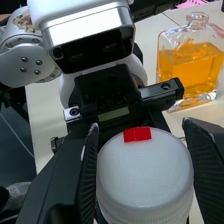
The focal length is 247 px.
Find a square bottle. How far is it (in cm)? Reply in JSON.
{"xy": [193, 66], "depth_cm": 34.9}
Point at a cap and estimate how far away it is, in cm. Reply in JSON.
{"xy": [144, 165], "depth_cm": 8.9}
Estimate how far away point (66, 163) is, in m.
0.07
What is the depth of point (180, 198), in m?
0.08
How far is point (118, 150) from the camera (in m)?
0.10
